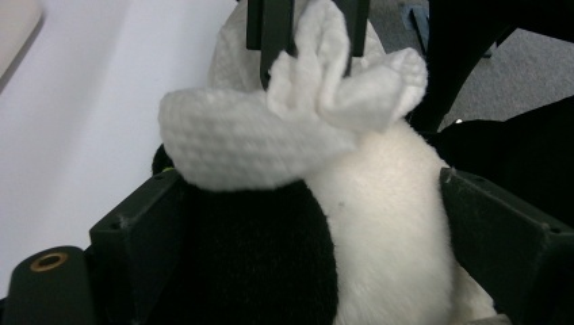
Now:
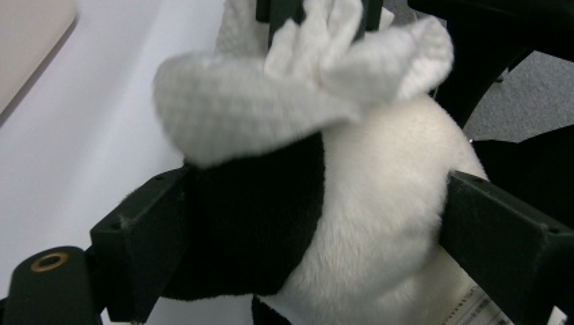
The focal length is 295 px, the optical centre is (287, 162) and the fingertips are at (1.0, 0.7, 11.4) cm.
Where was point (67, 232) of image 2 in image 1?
[57, 227]
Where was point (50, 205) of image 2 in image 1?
[38, 202]
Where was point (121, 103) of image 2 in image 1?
[99, 102]
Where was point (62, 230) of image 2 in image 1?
[53, 226]
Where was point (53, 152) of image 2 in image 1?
[34, 152]
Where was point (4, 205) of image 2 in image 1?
out of view
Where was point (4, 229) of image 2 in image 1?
out of view
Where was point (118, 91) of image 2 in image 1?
[94, 90]
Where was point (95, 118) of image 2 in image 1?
[73, 118]
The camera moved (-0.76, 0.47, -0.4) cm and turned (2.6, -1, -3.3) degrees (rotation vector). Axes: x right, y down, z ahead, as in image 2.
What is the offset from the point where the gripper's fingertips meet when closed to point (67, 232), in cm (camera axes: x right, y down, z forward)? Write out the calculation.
Match in image 1: (57, 227)
Lens distortion: small
With the camera's turn undone = (57, 227) rotated by (-2.6, 1, 3.3) degrees = (59, 227)
Shift in x = 59 - 67 = -8 px, too small to triangulate
Estimated depth: about 21.4 cm
Right of the camera: about -16.2 cm
Down from the camera: about 5.1 cm
From the fingertips = (right, down, depth) - fingertips = (-16.2, 5.1, 21.4) - (1.0, 0.7, 11.4) = (-17.2, 4.4, 10.0) cm
Between the fingers? no
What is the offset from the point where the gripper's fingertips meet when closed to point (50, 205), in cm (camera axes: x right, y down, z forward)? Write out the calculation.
Match in image 1: (38, 202)
Lens distortion: small
With the camera's turn undone = (38, 202) rotated by (-2.6, 1, 3.3) degrees = (43, 201)
Shift in x = 43 - 50 = -7 px, too small to triangulate
Estimated depth: about 22.3 cm
Right of the camera: about -18.1 cm
Down from the camera: about 3.3 cm
From the fingertips = (right, down, depth) - fingertips = (-18.1, 3.3, 22.3) - (1.0, 0.7, 11.4) = (-19.1, 2.6, 10.9) cm
Between the fingers? no
